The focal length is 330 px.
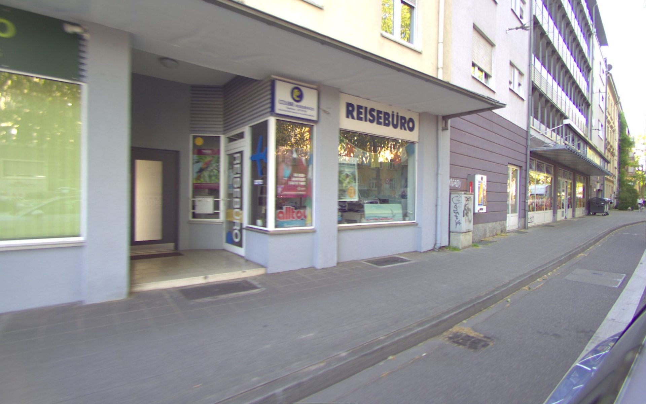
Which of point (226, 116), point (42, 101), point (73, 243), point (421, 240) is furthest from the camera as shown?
point (421, 240)

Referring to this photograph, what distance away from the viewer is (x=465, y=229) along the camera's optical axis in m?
8.37

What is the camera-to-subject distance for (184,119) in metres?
7.08

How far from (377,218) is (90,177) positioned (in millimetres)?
5183

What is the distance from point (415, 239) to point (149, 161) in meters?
6.03

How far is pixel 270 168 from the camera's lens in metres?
5.47

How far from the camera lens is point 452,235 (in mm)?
8452

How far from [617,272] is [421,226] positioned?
12.9 ft

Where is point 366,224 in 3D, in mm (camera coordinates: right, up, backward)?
(959, -509, -6754)

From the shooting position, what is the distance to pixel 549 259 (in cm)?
751

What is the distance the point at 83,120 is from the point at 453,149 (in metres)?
7.77

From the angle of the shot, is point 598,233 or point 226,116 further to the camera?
point 598,233

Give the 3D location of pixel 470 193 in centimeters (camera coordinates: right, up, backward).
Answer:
(386, 12, -851)

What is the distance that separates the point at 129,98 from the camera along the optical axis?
13.5 feet

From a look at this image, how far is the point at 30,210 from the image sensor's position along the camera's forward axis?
414 centimetres

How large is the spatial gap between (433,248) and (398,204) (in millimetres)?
1345

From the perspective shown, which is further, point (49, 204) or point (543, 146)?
point (543, 146)

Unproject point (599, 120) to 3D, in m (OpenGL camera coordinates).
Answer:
(25.26, 6.76, -30.07)

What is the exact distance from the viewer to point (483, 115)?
10038 millimetres

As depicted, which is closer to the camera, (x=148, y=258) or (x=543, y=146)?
(x=148, y=258)

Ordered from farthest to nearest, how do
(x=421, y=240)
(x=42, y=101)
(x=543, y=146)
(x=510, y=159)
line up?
(x=543, y=146), (x=510, y=159), (x=421, y=240), (x=42, y=101)

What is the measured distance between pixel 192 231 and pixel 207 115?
242cm

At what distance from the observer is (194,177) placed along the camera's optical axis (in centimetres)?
726
